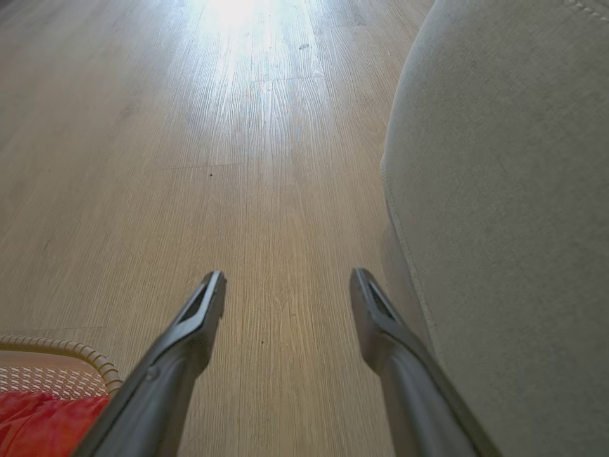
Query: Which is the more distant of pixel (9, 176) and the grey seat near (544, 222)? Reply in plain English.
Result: I'd go with pixel (9, 176).
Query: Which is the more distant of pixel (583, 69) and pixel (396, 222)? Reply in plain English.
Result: I'd go with pixel (396, 222).
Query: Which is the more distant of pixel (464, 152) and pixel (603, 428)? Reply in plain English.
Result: I'd go with pixel (464, 152).
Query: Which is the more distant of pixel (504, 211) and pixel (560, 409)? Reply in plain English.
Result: I'd go with pixel (504, 211).
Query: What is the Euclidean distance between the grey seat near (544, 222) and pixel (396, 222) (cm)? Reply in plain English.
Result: It's about 17.8 cm.
